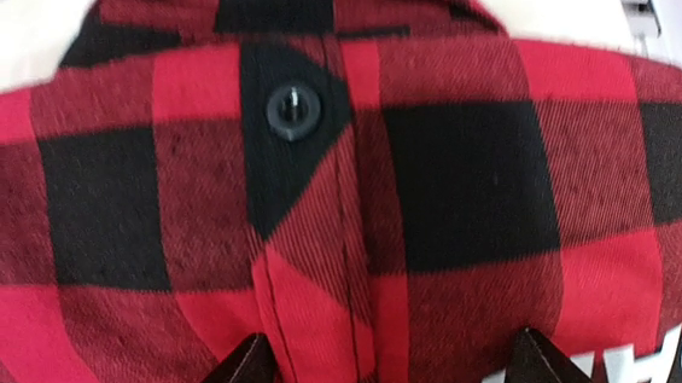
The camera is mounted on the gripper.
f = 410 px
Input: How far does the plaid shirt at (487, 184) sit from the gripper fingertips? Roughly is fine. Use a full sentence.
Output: From the fingertips, the distance to the plaid shirt comes to 0.05 m.
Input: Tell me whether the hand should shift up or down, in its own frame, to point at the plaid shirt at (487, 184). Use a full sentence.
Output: To aim directly at the plaid shirt at (487, 184), the end effector must shift, in its own frame, up.
